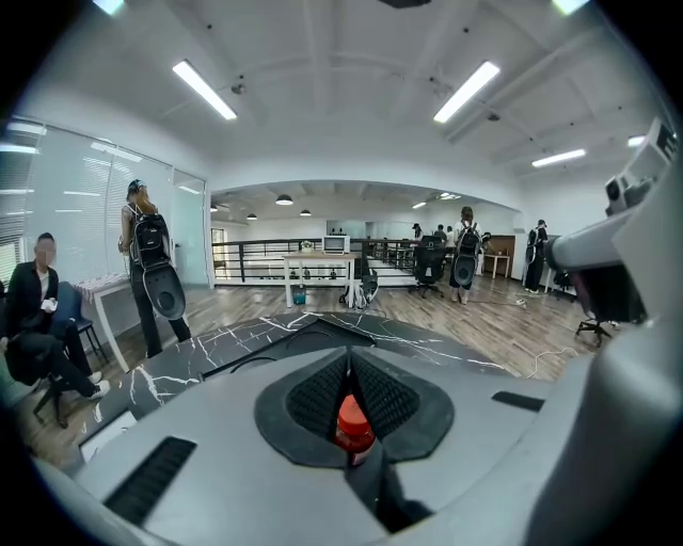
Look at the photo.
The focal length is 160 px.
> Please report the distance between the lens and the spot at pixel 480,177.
I'd estimate 115.4 inches.
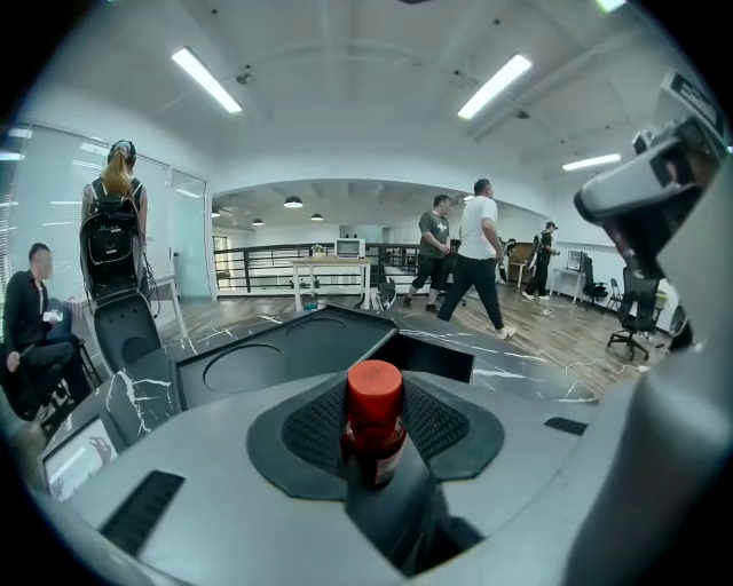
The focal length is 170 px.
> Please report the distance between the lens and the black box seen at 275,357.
I'd estimate 6.5 inches.
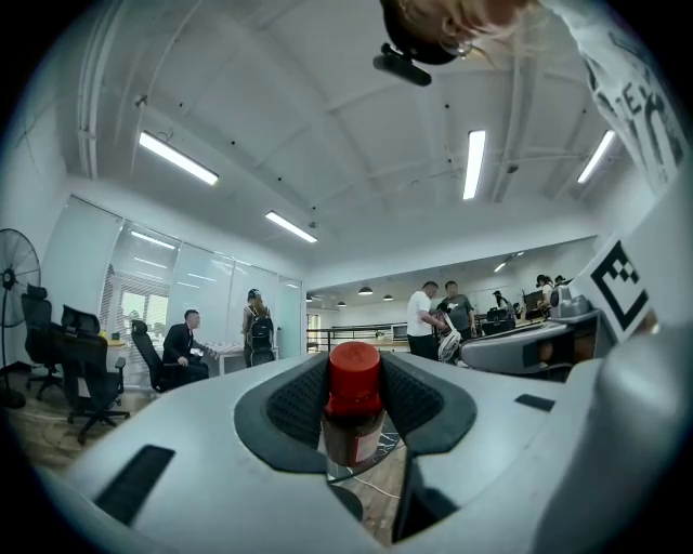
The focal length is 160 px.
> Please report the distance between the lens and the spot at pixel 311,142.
I'd estimate 85.0 inches.
